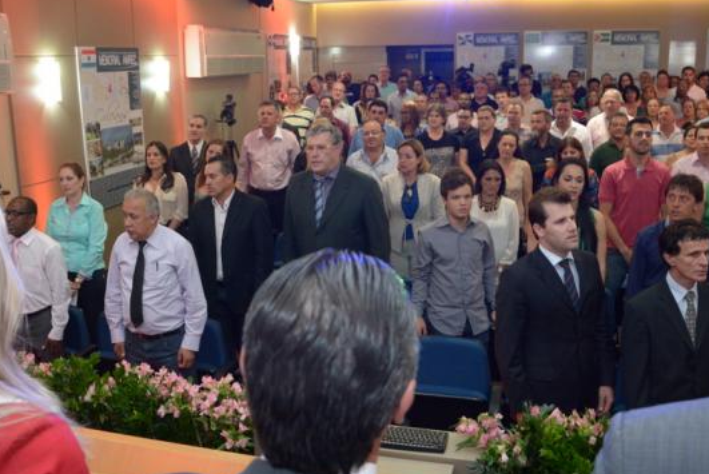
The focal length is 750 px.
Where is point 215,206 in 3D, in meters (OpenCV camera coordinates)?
(-0.90, -0.20, 4.78)

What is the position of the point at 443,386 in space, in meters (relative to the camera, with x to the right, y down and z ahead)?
(0.46, 0.77, 3.86)

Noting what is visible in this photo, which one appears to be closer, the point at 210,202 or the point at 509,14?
the point at 210,202

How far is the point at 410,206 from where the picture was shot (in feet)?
18.1

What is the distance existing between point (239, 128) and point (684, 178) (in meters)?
7.72

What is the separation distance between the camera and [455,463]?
239cm

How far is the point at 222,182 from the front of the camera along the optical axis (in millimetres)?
4692

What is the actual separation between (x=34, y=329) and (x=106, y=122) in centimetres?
334

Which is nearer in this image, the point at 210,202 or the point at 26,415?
the point at 26,415

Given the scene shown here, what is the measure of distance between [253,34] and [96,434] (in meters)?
9.35

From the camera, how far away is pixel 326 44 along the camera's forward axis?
15158mm

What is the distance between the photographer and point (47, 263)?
424cm

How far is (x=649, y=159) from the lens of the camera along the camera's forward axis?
5661 millimetres

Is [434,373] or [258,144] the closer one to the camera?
[434,373]

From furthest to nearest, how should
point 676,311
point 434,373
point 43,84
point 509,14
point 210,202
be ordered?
point 509,14 → point 43,84 → point 210,202 → point 434,373 → point 676,311

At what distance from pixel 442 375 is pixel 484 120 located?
11.6 feet

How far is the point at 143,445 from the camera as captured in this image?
2394mm

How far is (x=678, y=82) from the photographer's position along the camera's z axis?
11.3 metres

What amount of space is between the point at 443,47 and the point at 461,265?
1108cm

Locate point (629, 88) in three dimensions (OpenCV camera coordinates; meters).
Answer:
(3.45, -1.87, 9.60)

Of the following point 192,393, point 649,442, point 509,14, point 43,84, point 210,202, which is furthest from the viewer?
point 509,14

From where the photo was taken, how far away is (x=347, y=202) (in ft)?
14.8

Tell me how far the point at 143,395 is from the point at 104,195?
484 cm
